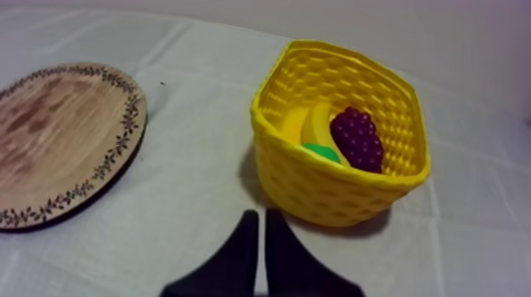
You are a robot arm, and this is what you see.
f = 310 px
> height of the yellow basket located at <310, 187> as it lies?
10 cm
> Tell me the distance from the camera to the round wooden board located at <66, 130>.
33 cm
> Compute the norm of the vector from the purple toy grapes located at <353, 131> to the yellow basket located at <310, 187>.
14 cm
